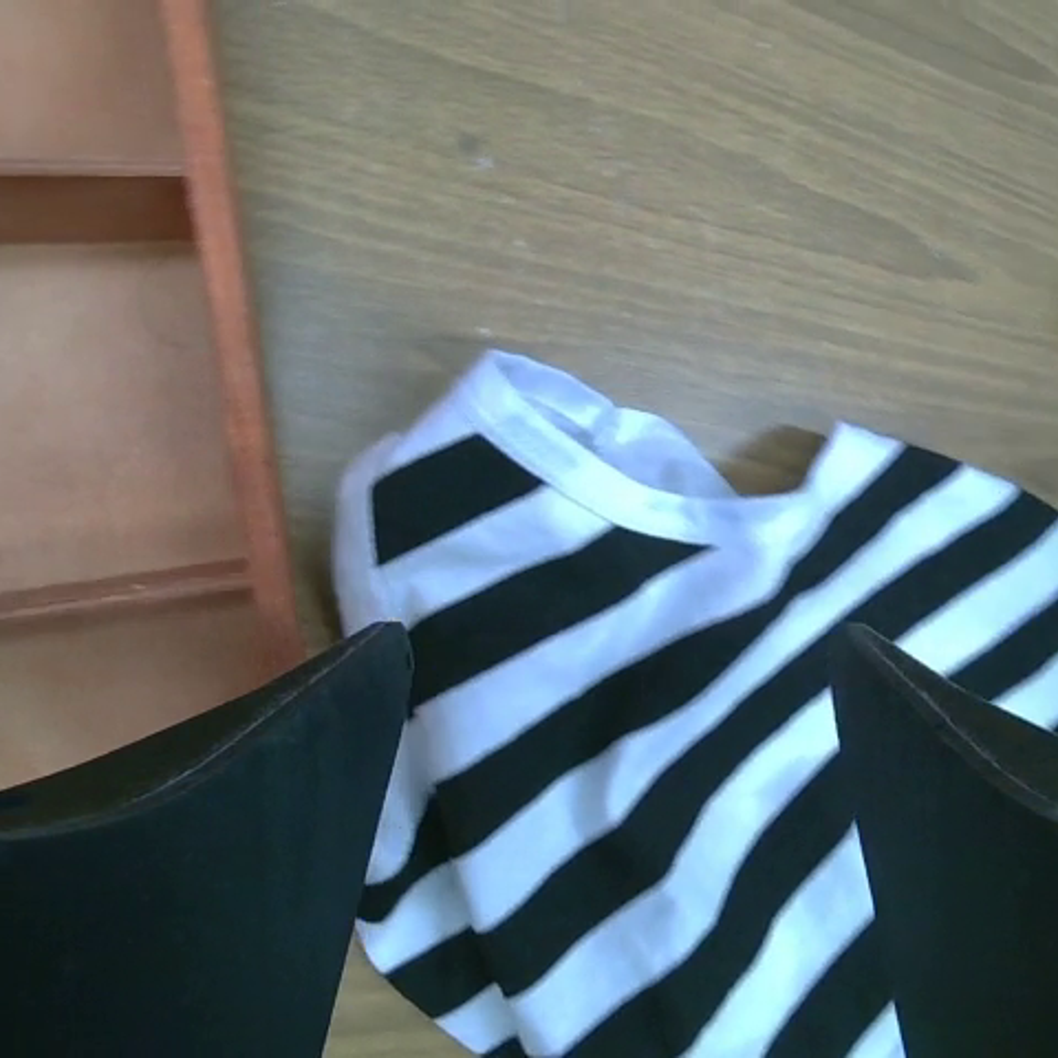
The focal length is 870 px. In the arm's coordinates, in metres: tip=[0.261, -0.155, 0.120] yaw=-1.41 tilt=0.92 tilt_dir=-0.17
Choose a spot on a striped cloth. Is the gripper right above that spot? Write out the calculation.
Striped cloth: pixel (616, 869)
Spot straight below the gripper: (512, 609)
Offset right in the picture ≈ 0.026 m
Offset up in the picture ≈ -0.069 m
Picture right, in the arm's axes = (cos(yaw), sin(yaw)) = (cos(-1.41), sin(-1.41)) = (0.160, -0.987)
Picture up, in the arm's axes = (-sin(yaw), cos(yaw)) = (0.987, 0.160)
Move = offset right × picture right + offset up × picture up = 0.026 × (0.160, -0.987) + (-0.069) × (0.987, 0.160) = (-0.064, -0.037) m
New position = tip + move = (0.261, -0.155) + (-0.064, -0.037) = (0.197, -0.192) m
Length of the move = √((-0.064)² + (-0.037)²) = 0.074 m
Lined up (within 0.02 m)? 0.074 ≥ 0.02, so no
